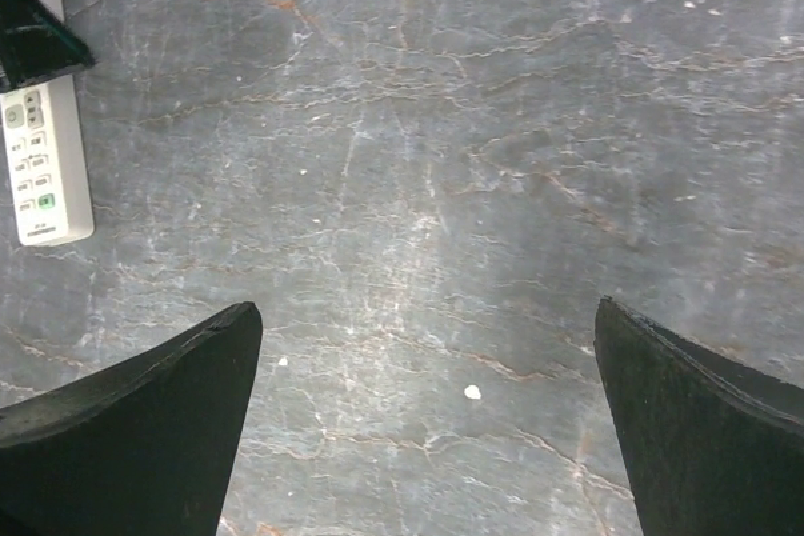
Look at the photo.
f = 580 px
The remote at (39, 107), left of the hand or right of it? Left
